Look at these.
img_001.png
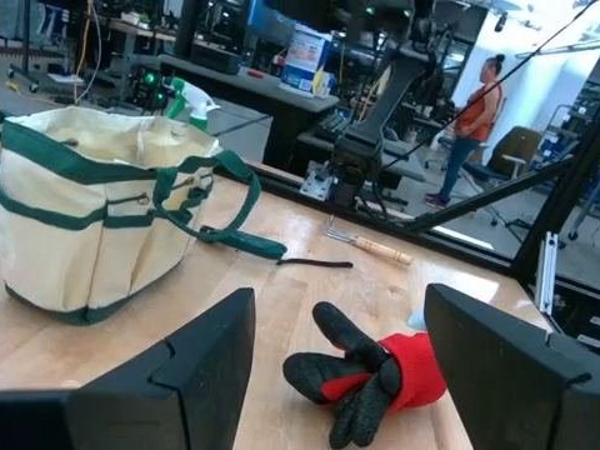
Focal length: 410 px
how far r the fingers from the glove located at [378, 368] Around 22.2 centimetres
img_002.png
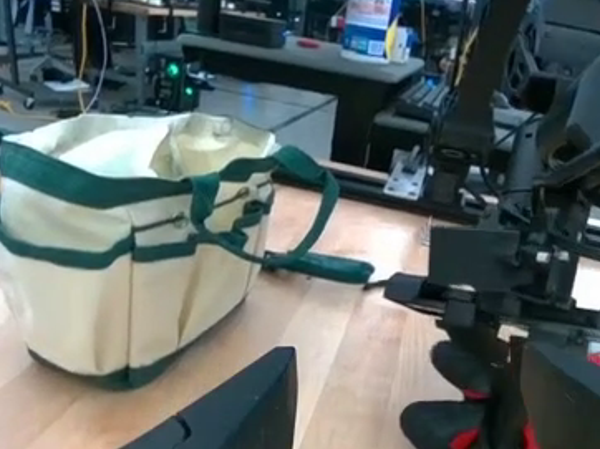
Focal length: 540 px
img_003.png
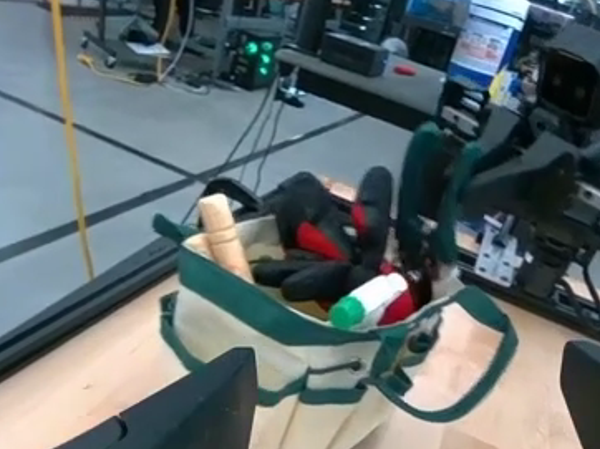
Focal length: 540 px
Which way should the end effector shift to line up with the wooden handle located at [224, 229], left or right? Left
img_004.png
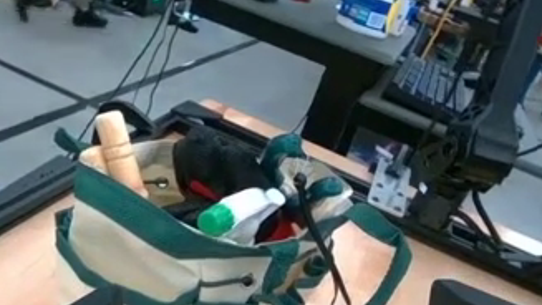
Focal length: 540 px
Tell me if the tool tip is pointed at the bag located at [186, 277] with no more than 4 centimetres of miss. No
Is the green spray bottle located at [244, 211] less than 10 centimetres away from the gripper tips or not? No
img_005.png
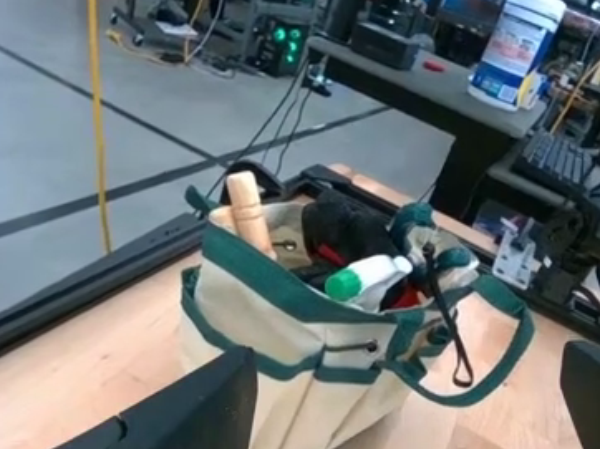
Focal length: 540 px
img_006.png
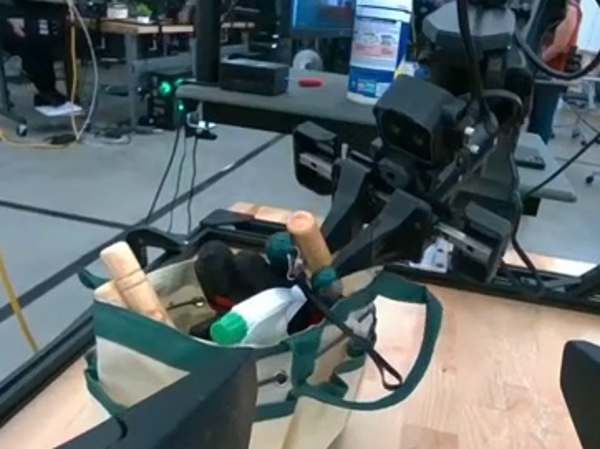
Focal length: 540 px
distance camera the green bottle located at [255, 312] Around 29.4 centimetres
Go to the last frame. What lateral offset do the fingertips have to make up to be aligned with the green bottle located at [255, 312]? 6.5 centimetres to the left
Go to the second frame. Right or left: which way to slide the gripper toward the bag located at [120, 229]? Left
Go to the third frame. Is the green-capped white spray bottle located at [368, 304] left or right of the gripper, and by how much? 0.4 centimetres to the left
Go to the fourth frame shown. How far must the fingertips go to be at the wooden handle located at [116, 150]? Around 22.6 centimetres
